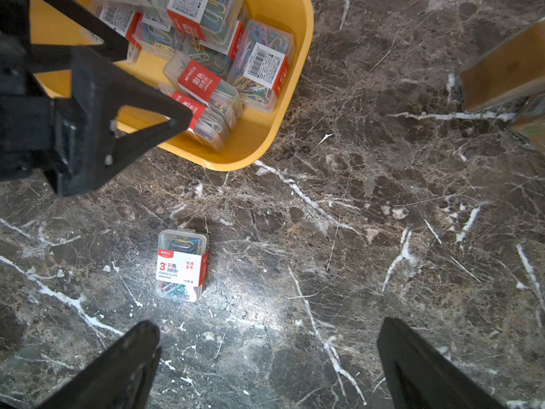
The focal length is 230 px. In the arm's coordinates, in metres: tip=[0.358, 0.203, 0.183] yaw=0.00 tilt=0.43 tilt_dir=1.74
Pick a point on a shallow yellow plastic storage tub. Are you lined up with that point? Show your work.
Shallow yellow plastic storage tub: pixel (282, 9)
Going straight down, the gripper lands at: (281, 240)
Gap right in the image ~ -0.001 m
Gap up in the image ~ 0.209 m
Image right, in the arm's axes = (cos(yaw), sin(yaw)) = (cos(0.00), sin(0.00)) = (1.000, 0.000)
Image up, in the arm's axes = (-sin(yaw), cos(yaw)) = (0.000, 1.000)
Move = gap right * image right + gap up * image up = -0.001 * (1.000, 0.000) + 0.209 * (0.000, 1.000) = (-0.001, 0.209) m
New position = tip + move = (0.358, 0.203) + (-0.001, 0.209) = (0.357, 0.412) m
Distance to move = sqrt((-0.001)**2 + 0.209**2) = 0.209 m
Lined up (within 0.02 m)? 0.209 >= 0.02, so no
